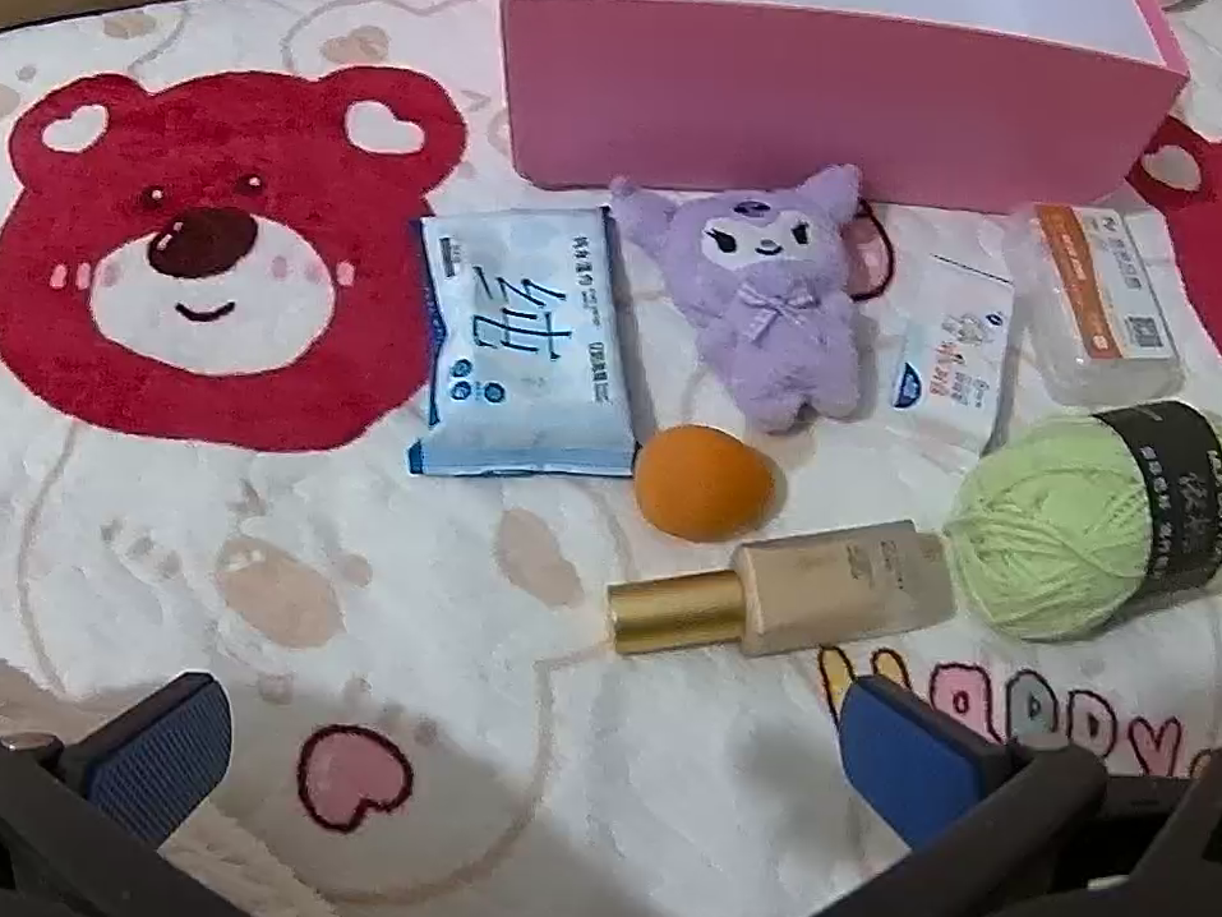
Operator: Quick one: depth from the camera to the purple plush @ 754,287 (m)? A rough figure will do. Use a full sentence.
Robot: The camera sees the purple plush @ 754,287 at a depth of 0.35 m.
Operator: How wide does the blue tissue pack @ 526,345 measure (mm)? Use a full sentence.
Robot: The blue tissue pack @ 526,345 measures 73 mm across.
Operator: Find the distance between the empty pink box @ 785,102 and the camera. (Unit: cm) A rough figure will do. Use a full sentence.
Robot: The distance from the camera to the empty pink box @ 785,102 is 35 cm.
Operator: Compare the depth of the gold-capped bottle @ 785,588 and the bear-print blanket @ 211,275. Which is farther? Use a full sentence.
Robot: Of the gold-capped bottle @ 785,588 and the bear-print blanket @ 211,275, the camera is farther from the bear-print blanket.
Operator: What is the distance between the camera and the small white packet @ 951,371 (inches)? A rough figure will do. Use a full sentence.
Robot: Along the camera's viewing axis, the small white packet @ 951,371 is 14 in out.
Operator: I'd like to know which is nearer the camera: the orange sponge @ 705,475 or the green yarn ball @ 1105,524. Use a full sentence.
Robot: The orange sponge @ 705,475 and the green yarn ball @ 1105,524 differ in depth, and the closer of them is the green yarn ball.
